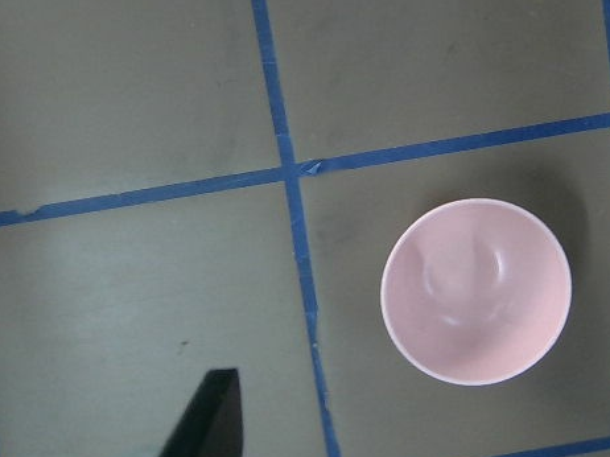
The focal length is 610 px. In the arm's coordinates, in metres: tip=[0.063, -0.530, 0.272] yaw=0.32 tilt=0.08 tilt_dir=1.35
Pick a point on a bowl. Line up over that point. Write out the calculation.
Bowl: at (475, 283)
Spot straight below the gripper: (383, 226)
Error right in the picture ≈ 0.063 m
Error up in the picture ≈ -0.041 m
Picture right, in the arm's axes = (cos(yaw), sin(yaw)) = (cos(0.32), sin(0.32)) = (0.949, 0.315)
Picture up, in the arm's axes = (-sin(yaw), cos(yaw)) = (-0.315, 0.949)
Move = error right · picture right + error up · picture up = 0.063 · (0.949, 0.315) + (-0.041) · (-0.315, 0.949) = (0.073, -0.019) m
Target = tip + move = (0.063, -0.530) + (0.073, -0.019) = (0.136, -0.549) m
Distance to move = √(0.073² + (-0.019)²) = 0.075 m
Lined up before the move (within 0.02 m)? 0.075 ≥ 0.02, so no
